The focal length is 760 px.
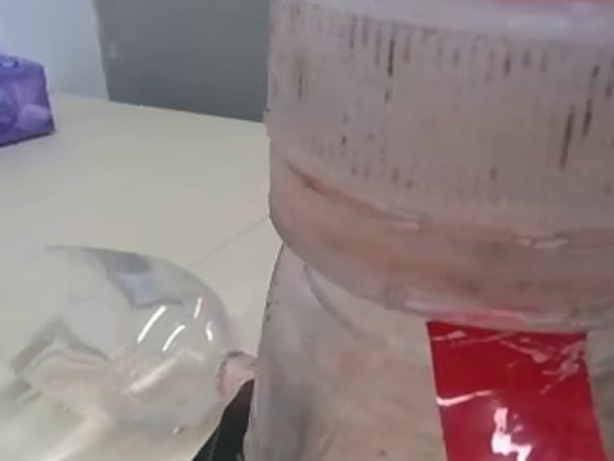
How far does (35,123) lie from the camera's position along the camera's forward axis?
693 mm

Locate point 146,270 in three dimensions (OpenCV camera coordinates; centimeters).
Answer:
(-6.2, 1.7, 30.4)

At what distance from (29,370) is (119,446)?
0.150 ft

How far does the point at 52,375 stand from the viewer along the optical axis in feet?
0.971

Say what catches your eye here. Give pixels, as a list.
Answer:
- glass (134, 358)

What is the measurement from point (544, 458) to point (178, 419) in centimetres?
25.7

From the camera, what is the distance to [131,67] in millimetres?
892

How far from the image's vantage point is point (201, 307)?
0.296 metres

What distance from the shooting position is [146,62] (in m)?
0.879

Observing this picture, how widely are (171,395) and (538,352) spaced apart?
0.246 m

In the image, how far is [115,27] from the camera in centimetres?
88.6

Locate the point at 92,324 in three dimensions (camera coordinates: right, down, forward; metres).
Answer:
(-0.079, 0.036, 0.288)

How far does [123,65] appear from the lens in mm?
897

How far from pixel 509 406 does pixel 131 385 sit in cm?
24.7

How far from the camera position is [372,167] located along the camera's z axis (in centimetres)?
5.7
